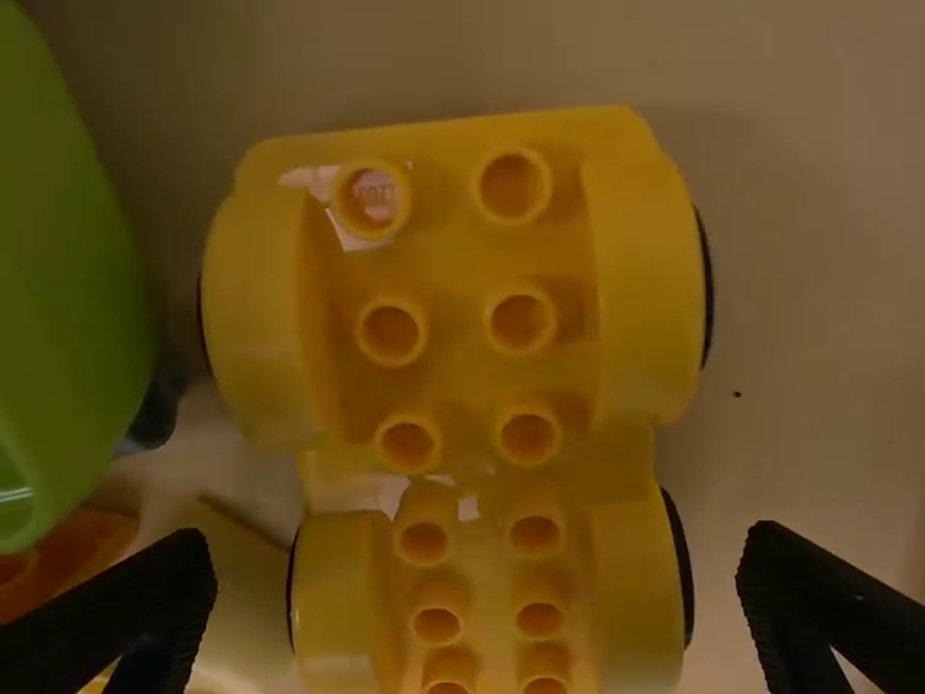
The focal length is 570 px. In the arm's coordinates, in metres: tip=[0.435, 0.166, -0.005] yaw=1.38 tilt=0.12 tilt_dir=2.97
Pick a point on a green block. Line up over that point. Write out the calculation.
Green block: at (65, 305)
Where the gripper would land: (477, 557)
Gap right in the image ≈ -0.043 m
Gap up in the image ≈ 0.050 m
Image right, in the arm's axes = (cos(yaw), sin(yaw)) = (cos(1.38), sin(1.38)) = (0.190, 0.982)
Image up, in the arm's axes = (-sin(yaw), cos(yaw)) = (-0.982, 0.190)
Move = gap right · image right + gap up · image up = -0.043 · (0.190, 0.982) + 0.050 · (-0.982, 0.190) = (-0.057, -0.033) m
Target = tip + move = (0.435, 0.166) + (-0.057, -0.033) = (0.378, 0.133) m
Distance to move = √((-0.057)² + (-0.033)²) = 0.066 m
Lined up already (within 0.02 m)? 0.066 ≥ 0.02, so no
